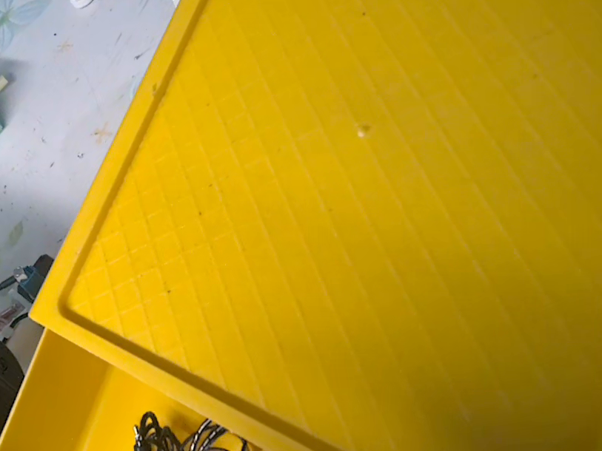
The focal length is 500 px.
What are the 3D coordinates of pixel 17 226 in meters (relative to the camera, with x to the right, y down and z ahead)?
(-0.288, -0.002, 0.463)

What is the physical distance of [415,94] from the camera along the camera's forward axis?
186 mm

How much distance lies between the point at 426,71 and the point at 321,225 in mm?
58

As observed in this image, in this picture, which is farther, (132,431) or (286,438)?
(132,431)

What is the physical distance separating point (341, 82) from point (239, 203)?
0.172 feet

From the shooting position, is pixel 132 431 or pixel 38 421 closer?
pixel 38 421

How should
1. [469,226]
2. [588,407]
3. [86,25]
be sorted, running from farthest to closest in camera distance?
[86,25] → [469,226] → [588,407]

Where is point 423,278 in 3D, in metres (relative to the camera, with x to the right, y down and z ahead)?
(0.033, 0.015, 0.163)

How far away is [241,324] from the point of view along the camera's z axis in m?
0.164

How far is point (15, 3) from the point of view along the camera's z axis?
585 millimetres

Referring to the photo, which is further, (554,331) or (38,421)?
(38,421)

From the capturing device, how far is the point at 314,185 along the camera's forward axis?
0.179 metres

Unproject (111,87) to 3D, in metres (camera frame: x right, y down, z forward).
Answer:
(-0.196, -0.136, 0.508)

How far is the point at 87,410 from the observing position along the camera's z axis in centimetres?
21.7

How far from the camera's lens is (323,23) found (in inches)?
7.98

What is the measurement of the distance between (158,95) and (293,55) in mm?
53

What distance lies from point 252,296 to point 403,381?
50 mm

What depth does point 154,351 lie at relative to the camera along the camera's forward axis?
0.536 feet

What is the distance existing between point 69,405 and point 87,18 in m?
0.479

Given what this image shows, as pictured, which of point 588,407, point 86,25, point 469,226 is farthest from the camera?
point 86,25

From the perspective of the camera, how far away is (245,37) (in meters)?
0.206

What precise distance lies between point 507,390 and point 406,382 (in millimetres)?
24

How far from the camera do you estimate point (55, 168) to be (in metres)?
0.483
